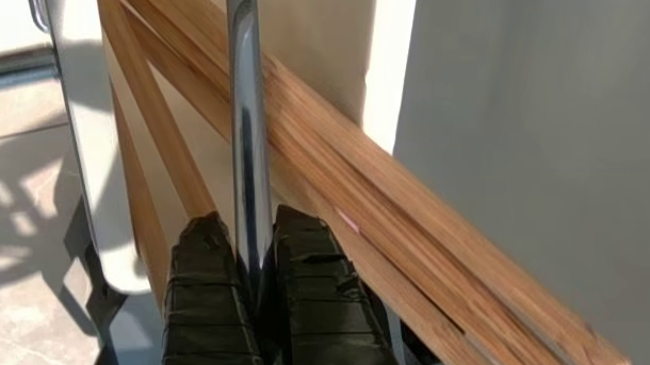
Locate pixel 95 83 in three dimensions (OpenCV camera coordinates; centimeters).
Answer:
(-5.2, -2.3, 15.5)

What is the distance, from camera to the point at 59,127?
0.740 meters

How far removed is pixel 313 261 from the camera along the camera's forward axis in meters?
0.115

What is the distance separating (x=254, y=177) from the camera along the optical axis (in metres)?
0.119

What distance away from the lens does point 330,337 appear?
99mm

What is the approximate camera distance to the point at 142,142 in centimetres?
18.0

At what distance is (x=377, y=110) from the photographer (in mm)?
178

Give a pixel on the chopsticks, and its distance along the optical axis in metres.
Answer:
[405,230], 0.167 metres

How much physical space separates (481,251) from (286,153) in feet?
0.174

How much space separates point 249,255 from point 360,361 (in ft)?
0.108

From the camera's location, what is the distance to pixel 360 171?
0.172 metres

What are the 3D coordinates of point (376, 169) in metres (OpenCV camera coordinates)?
(0.011, -0.003, 0.169)

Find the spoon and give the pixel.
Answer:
(245, 123)

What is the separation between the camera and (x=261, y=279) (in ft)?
0.386

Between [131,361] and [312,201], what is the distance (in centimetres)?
55.8
